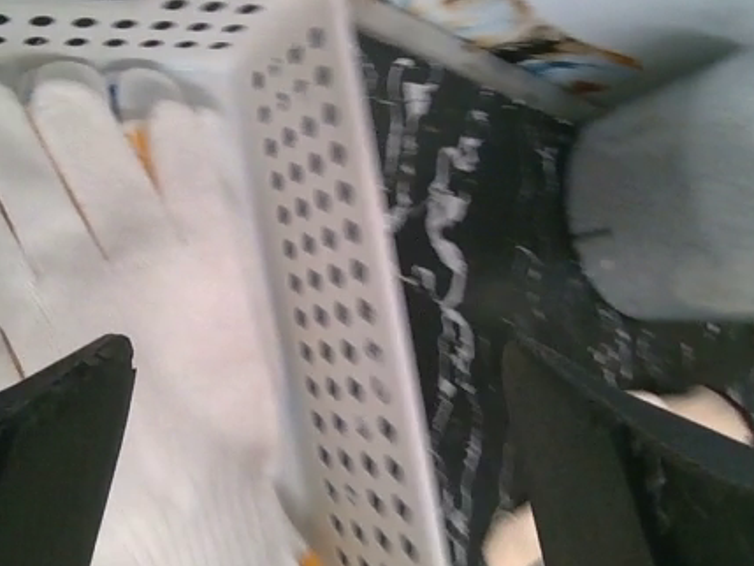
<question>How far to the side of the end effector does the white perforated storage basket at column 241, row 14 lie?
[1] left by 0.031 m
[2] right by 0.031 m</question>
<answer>1</answer>
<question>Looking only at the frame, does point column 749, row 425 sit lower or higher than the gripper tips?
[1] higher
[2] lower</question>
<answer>2</answer>
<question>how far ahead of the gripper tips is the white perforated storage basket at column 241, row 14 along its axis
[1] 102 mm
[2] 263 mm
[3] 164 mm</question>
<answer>3</answer>
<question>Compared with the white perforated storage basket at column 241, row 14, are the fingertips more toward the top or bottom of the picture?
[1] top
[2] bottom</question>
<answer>2</answer>
